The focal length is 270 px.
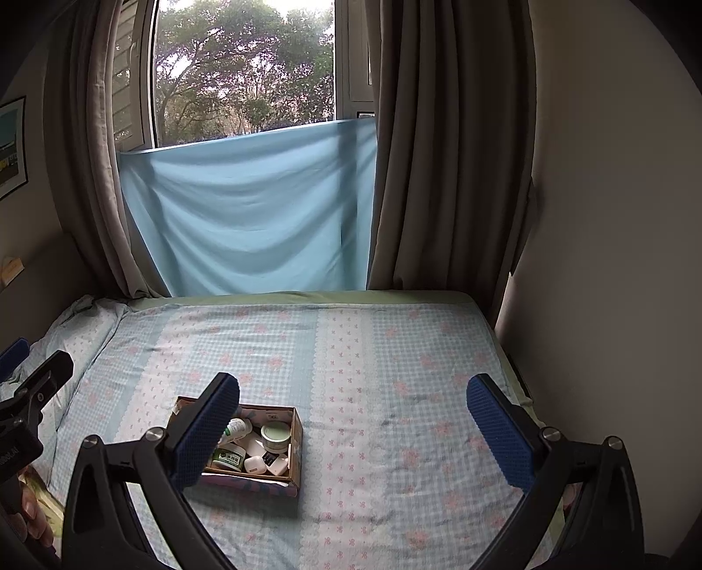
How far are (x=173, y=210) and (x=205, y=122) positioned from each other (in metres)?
0.413

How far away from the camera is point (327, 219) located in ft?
3.391

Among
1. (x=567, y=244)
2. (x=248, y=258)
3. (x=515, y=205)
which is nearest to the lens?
(x=567, y=244)

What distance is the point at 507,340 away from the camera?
976 mm

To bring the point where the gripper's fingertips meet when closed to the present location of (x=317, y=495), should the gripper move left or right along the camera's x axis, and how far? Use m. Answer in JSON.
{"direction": "left", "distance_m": 0.066}

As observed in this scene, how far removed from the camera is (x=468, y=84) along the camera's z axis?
0.506 meters

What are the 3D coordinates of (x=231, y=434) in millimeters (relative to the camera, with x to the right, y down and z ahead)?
(-258, 304, 491)

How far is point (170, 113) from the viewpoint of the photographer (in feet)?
2.470

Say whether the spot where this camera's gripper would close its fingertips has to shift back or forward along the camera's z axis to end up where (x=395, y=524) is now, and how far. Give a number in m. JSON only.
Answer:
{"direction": "forward", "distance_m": 0.248}

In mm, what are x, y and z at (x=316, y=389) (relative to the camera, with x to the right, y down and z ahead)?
(-86, 240, 661)

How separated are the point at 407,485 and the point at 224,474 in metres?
0.373

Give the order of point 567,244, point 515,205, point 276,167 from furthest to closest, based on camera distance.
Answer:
point 276,167, point 515,205, point 567,244

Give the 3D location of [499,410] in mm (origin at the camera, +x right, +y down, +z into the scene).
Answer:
(56, 42, 82)

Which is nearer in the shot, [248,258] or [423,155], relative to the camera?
[423,155]

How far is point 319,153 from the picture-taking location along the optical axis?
0.873m

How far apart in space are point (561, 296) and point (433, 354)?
45.5cm

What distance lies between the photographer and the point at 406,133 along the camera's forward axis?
0.645 meters

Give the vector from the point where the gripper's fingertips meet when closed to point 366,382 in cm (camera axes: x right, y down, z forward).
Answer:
(4.3, 18.7, 54.3)

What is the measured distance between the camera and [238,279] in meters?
1.179

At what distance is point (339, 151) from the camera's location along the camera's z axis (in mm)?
866

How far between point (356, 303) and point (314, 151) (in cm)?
57.4

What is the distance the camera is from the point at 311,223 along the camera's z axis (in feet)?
3.422

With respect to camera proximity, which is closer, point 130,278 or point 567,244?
point 567,244

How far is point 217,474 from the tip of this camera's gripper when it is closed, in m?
0.493

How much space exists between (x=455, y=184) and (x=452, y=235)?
18.5cm

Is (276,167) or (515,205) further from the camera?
(276,167)

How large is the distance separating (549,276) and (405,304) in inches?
20.16
